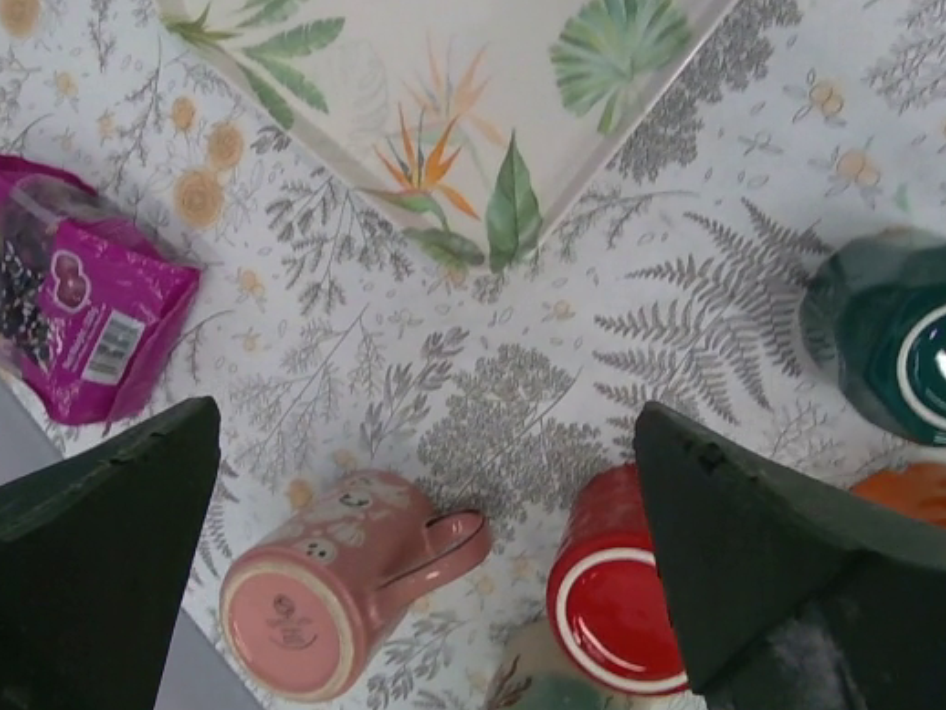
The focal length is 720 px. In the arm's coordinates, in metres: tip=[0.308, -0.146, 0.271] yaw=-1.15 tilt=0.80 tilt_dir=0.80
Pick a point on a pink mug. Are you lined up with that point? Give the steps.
Pink mug: at (324, 605)
Spot straight below the gripper: (597, 299)
Offset right in the picture ≈ -0.109 m
Offset up in the picture ≈ -0.142 m
Picture right, in the arm's axes = (cos(yaw), sin(yaw)) = (cos(-1.15), sin(-1.15)) = (0.408, -0.913)
Picture up, in the arm's axes = (-sin(yaw), cos(yaw)) = (0.913, 0.408)
Move = offset right × picture right + offset up × picture up = -0.109 × (0.408, -0.913) + (-0.142) × (0.913, 0.408) = (-0.174, 0.042) m
New position = tip + move = (0.308, -0.146) + (-0.174, 0.042) = (0.134, -0.104) m
Distance to move = √((-0.174)² + 0.042²) = 0.179 m
Lined up (within 0.02 m)? 0.179 ≥ 0.02, so no
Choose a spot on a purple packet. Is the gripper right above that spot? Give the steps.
Purple packet: at (66, 287)
Spot straight below the gripper: (597, 299)
Offset right in the picture ≈ -0.316 m
Offset up in the picture ≈ -0.001 m
Picture right, in the arm's axes = (cos(yaw), sin(yaw)) = (cos(-1.15), sin(-1.15)) = (0.408, -0.913)
Picture up, in the arm's axes = (-sin(yaw), cos(yaw)) = (0.913, 0.408)
Move = offset right × picture right + offset up × picture up = -0.316 × (0.408, -0.913) + (-0.001) × (0.913, 0.408) = (-0.130, 0.288) m
New position = tip + move = (0.308, -0.146) + (-0.130, 0.288) = (0.178, 0.142) m
Distance to move = √((-0.130)² + 0.288²) = 0.316 m
Lined up (within 0.02 m)? 0.316 ≥ 0.02, so no
